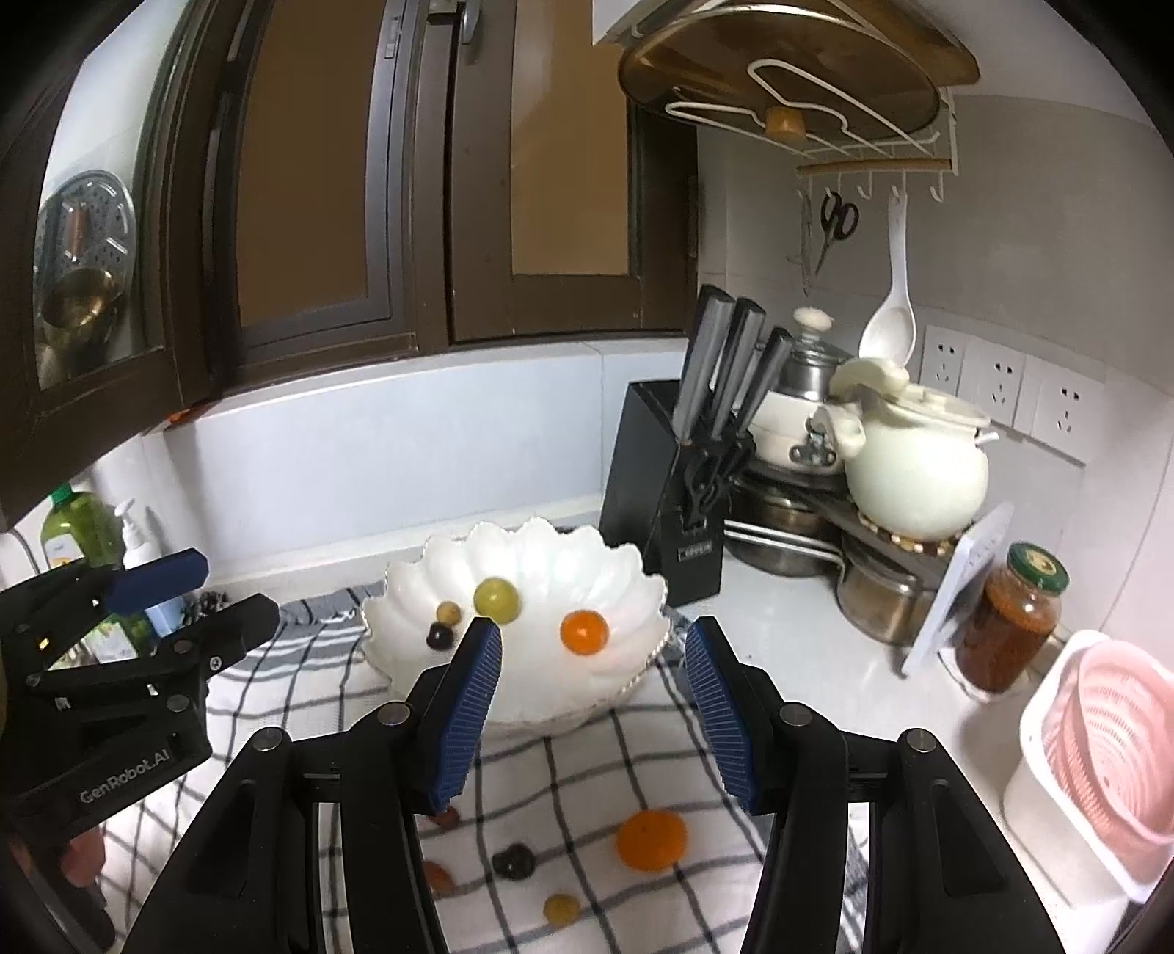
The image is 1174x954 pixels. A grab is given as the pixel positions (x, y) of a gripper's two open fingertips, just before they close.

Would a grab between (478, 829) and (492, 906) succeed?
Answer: No

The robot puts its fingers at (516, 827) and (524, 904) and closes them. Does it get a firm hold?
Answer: Yes

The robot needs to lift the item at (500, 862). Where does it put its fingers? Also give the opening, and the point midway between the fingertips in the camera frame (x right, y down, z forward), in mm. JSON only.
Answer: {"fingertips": [[481, 876], [548, 853]], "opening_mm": 50, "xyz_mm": [-53, 239, 228]}

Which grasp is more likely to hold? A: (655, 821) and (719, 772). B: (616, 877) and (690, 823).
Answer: B

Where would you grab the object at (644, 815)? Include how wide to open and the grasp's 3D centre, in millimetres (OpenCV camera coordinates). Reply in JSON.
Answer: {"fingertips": [[602, 834], [698, 856]], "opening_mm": 68, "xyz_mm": [37, 229, 240]}

